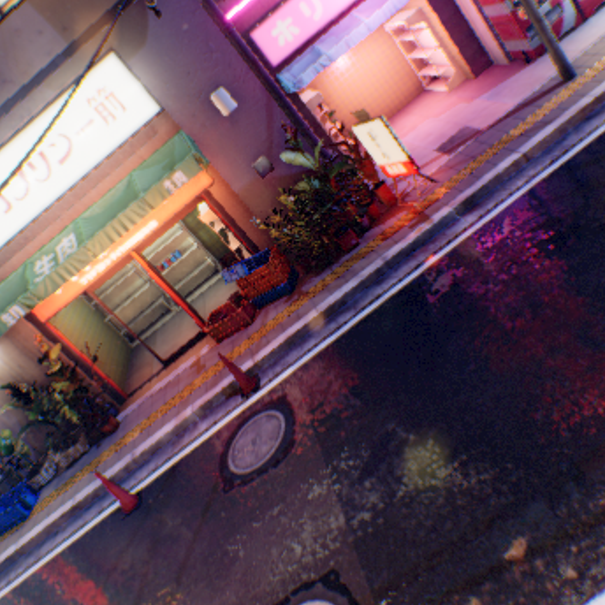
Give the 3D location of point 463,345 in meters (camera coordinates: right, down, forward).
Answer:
(1.91, 0.47, 7.14)

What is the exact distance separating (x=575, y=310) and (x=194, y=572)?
542 centimetres

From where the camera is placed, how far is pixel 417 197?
10.3m

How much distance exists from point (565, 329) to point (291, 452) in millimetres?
3669

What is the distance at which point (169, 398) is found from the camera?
35.2 ft

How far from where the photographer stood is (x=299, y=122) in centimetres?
1141

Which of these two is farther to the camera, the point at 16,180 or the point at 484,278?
the point at 16,180

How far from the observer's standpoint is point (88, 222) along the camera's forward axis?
9.79 m

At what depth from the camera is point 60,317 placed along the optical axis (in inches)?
474

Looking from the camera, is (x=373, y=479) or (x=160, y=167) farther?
(x=160, y=167)

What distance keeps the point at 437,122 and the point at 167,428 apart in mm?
8479

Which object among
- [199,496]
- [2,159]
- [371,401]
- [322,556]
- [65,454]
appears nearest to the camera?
[322,556]

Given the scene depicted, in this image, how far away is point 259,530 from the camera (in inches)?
278

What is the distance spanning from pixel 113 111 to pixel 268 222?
3.47 meters

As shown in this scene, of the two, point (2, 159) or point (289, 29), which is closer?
point (2, 159)

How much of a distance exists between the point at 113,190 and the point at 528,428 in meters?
7.63

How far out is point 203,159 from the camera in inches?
361

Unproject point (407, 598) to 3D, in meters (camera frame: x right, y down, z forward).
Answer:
(0.87, 2.53, 5.33)

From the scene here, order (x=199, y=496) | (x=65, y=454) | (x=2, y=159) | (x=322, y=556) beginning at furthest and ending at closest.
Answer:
(x=65, y=454) → (x=2, y=159) → (x=199, y=496) → (x=322, y=556)

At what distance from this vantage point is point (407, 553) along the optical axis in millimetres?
5635

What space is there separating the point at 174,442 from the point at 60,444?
375 centimetres

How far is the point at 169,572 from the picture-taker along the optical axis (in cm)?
752

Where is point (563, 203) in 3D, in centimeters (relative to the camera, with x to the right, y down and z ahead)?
(351, -140, 790)
